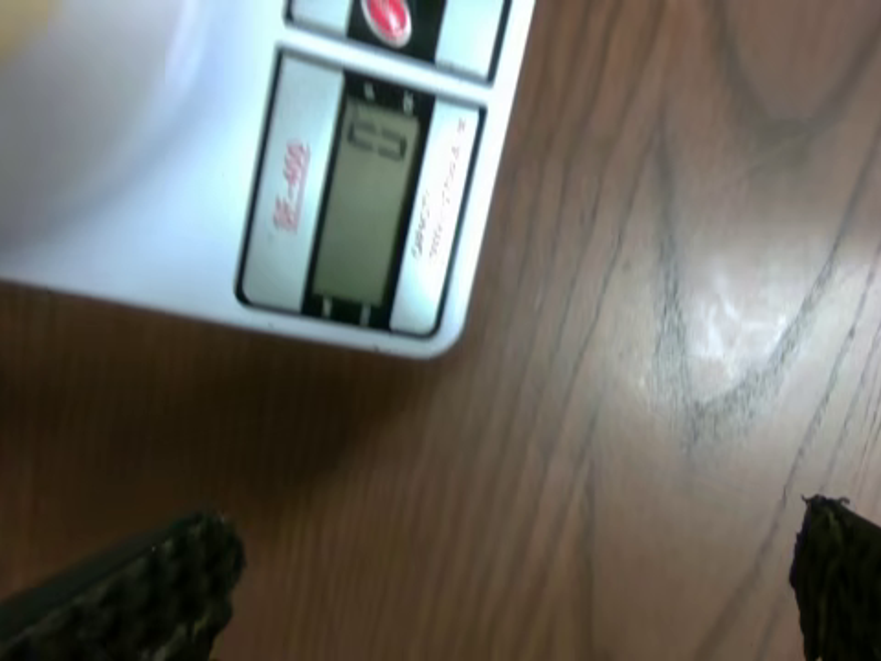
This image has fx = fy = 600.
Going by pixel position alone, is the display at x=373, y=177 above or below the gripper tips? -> Above.
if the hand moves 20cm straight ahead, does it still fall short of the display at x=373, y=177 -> No.
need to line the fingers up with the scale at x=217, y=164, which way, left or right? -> left
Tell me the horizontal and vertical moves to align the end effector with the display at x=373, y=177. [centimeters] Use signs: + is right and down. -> [-3.9, -3.9]
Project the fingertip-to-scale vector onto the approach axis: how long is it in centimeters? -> 8.4
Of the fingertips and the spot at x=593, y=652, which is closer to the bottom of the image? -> The spot at x=593, y=652.
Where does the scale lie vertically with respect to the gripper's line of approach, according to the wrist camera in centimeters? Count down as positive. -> -4.4
